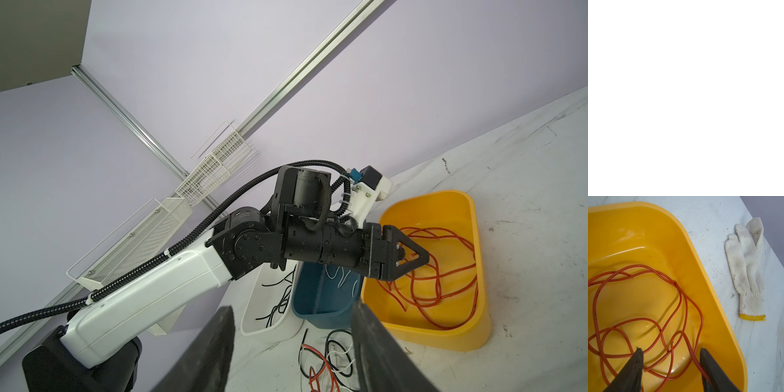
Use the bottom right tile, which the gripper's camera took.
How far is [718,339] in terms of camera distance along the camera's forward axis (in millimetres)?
156

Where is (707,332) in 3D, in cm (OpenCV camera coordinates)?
(3.1, 5.2, 16.8)

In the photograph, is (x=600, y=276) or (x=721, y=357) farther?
(x=721, y=357)

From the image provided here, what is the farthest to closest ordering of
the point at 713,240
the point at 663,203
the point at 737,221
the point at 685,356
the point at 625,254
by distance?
the point at 737,221
the point at 713,240
the point at 663,203
the point at 685,356
the point at 625,254

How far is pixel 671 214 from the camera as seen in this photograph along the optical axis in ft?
0.41

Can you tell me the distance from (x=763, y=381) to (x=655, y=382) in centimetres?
21.5

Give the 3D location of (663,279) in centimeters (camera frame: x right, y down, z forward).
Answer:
(-3.7, -2.3, 17.2)

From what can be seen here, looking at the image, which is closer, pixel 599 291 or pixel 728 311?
pixel 599 291

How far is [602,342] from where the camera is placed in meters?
0.13

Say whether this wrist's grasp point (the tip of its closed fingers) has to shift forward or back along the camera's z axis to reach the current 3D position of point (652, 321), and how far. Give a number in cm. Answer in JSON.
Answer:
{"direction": "forward", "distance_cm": 6.1}

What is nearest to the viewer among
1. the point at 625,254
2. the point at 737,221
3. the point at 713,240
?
the point at 625,254

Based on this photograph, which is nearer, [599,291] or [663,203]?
[599,291]

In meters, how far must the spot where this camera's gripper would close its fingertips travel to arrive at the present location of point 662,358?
0.08

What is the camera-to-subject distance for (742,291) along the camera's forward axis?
0.24 metres

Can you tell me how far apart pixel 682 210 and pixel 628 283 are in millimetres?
169

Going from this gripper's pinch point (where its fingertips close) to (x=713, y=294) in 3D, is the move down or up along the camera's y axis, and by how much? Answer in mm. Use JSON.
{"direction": "up", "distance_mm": 50}

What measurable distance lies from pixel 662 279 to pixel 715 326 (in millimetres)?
100

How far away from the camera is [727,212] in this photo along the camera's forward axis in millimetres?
267

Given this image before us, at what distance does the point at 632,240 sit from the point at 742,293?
8.59 inches

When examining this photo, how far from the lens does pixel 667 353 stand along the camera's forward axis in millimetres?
161

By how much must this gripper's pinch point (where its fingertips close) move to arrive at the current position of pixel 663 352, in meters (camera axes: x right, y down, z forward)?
(-0.022, 0.031, 0.067)

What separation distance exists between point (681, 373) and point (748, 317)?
158 millimetres

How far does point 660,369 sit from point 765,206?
45.5 cm

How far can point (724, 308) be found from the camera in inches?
8.84

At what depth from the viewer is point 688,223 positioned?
0.22 meters

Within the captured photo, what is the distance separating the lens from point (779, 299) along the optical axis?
0.30 meters

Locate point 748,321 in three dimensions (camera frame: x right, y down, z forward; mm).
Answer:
(126, 53, 245)
